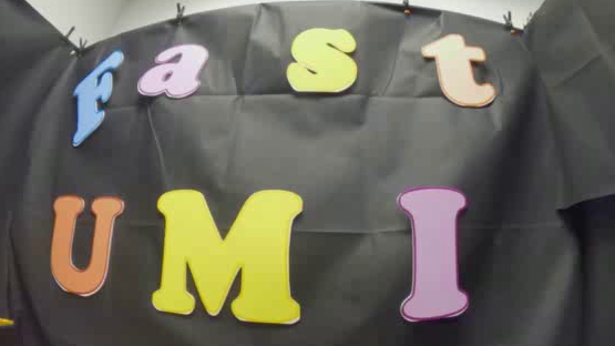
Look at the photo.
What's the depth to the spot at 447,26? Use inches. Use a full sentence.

The spot at 447,26 sits 36.7 inches from the camera.

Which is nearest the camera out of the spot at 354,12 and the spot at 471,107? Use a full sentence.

Measured from the camera, the closer of the spot at 354,12 and the spot at 471,107 is the spot at 471,107.

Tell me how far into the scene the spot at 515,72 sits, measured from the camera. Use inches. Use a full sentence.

Seen from the camera, the spot at 515,72 lies at a depth of 33.6 inches.

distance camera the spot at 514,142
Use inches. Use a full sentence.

In this image, the depth of the spot at 514,142 is roughly 29.7 inches.

